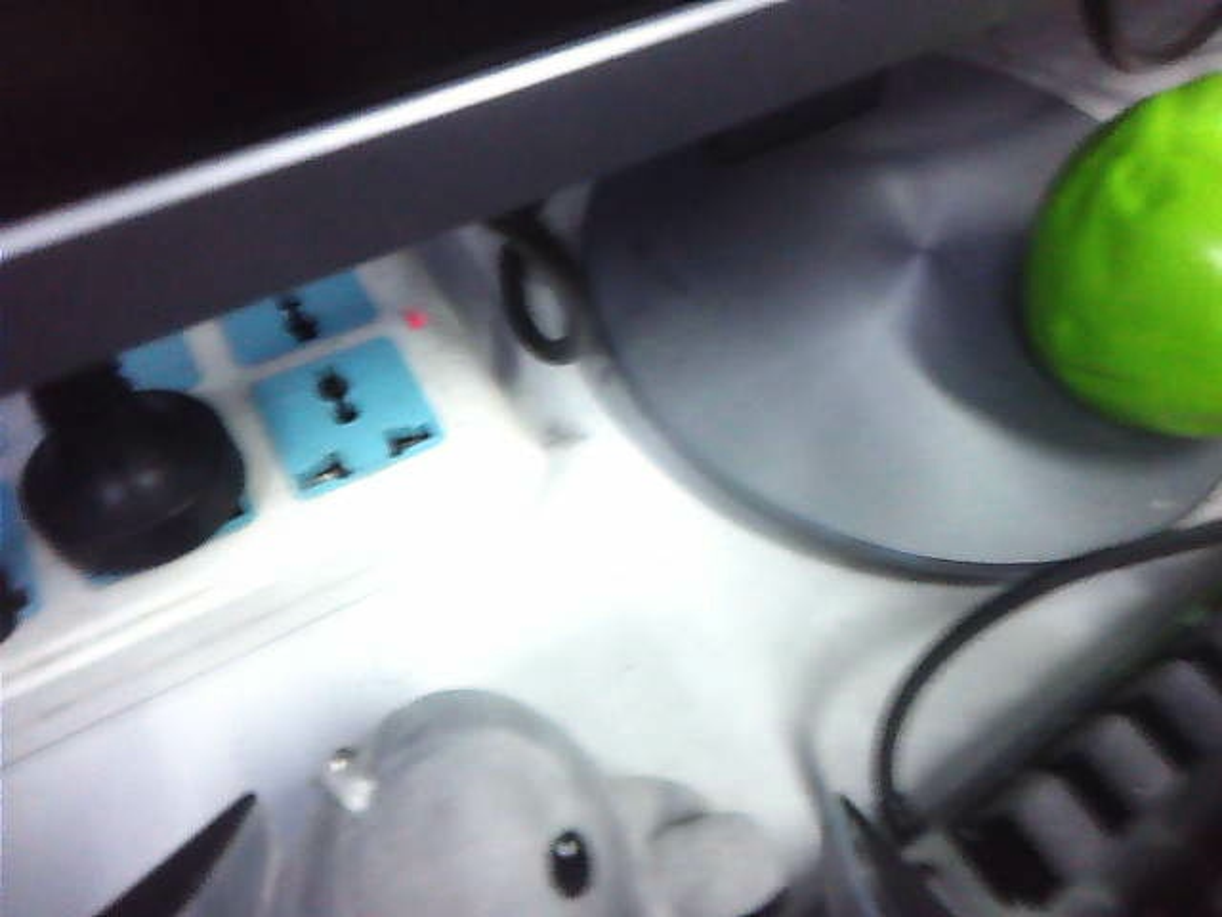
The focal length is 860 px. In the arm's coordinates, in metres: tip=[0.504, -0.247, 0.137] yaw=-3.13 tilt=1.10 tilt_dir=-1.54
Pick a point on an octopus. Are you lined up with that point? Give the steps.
Octopus: at (505, 822)
Going straight down, the gripper lands at: (562, 862)
Error right in the image ≈ -0.008 m
Error up in the image ≈ 0.004 m
Image right, in the arm's axes = (cos(yaw), sin(yaw)) = (cos(-3.13), sin(-3.13)) = (-1.000, -0.012)
Image up, in the arm's axes = (-sin(yaw), cos(yaw)) = (0.012, -1.000)
Move = error right · image right + error up · image up = -0.008 · (-1.000, -0.012) + 0.004 · (0.012, -1.000) = (0.008, -0.004) m
Target = tip + move = (0.504, -0.247) + (0.008, -0.004) = (0.512, -0.251) m
Distance to move = √(0.008² + (-0.004)²) = 0.009 m
Lined up (within 0.02 m)? 0.009 < 0.02, so yes
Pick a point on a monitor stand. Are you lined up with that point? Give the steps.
Monitor stand: at (858, 383)
Going straight down, the gripper lands at: (562, 862)
Error right in the image ≈ 0.067 m
Error up in the image ≈ 0.126 m
Image right, in the arm's axes = (cos(yaw), sin(yaw)) = (cos(-3.13), sin(-3.13)) = (-1.000, -0.012)
Image up, in the arm's axes = (-sin(yaw), cos(yaw)) = (0.012, -1.000)
Move = error right · image right + error up · image up = 0.067 · (-1.000, -0.012) + 0.126 · (0.012, -1.000) = (-0.065, -0.127) m
Target = tip + move = (0.504, -0.247) + (-0.065, -0.127) = (0.439, -0.374) m
Distance to move = √((-0.065)² + (-0.127)²) = 0.143 m
Lined up (within 0.02 m)? 0.143 ≥ 0.02, so no
